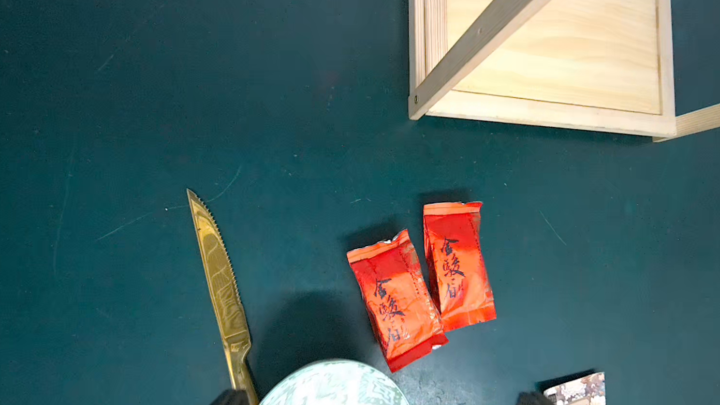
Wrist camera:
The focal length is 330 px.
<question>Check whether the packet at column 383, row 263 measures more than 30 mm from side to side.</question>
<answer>yes</answer>
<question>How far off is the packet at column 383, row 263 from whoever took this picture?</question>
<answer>261 mm</answer>
